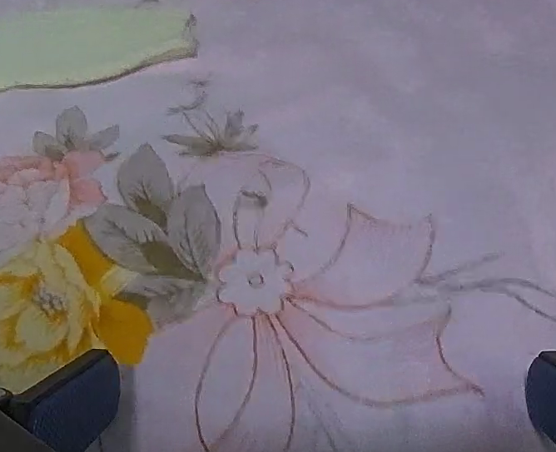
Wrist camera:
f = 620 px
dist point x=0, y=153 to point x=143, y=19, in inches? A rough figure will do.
Around 6 inches, point to point.
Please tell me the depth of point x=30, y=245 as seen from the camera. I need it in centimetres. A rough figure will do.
Roughly 19 centimetres.
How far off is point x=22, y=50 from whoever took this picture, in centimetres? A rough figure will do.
31 centimetres or so.
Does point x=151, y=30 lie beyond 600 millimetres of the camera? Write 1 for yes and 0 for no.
0
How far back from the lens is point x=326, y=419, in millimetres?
Looks like 139 millimetres.
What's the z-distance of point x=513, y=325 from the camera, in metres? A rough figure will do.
The camera is 0.16 metres from point x=513, y=325.
